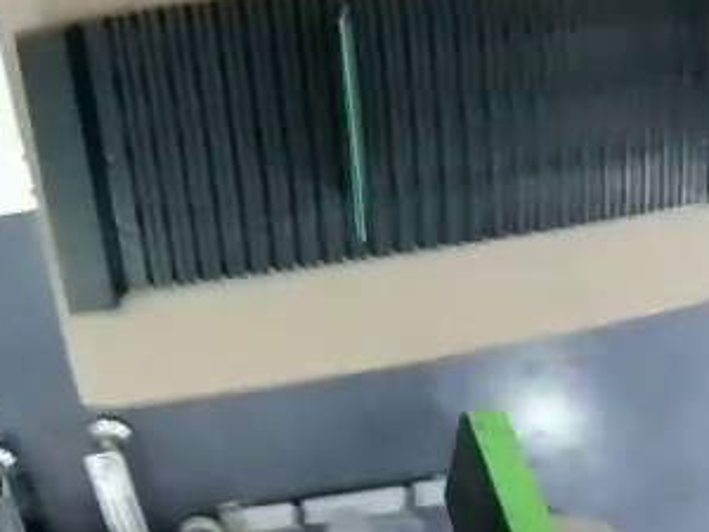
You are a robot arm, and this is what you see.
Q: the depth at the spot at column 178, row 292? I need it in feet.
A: I'd estimate 1.8 feet.
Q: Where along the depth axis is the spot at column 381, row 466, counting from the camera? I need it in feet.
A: I'd estimate 5.7 feet.
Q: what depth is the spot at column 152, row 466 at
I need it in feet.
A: Somewhere near 5.3 feet.
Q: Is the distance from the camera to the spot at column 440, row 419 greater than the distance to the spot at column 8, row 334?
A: yes
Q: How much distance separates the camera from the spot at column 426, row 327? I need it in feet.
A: 2.0 feet or so.
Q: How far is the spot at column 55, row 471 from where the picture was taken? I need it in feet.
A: It's 5.2 feet away.
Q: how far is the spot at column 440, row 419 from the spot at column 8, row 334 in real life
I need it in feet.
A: Straight line: 2.9 feet.
